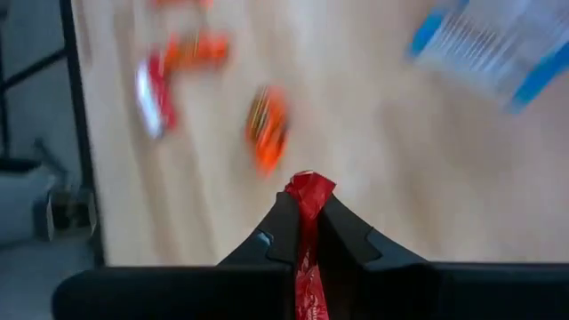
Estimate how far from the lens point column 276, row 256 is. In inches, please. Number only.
2.4
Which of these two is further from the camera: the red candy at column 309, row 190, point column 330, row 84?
point column 330, row 84
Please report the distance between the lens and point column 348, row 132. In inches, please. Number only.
9.6
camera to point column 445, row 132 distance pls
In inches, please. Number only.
8.6
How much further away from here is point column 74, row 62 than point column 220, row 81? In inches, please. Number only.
3.0
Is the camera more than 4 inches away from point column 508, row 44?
Yes.
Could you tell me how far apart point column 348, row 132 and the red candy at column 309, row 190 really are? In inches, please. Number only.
6.3
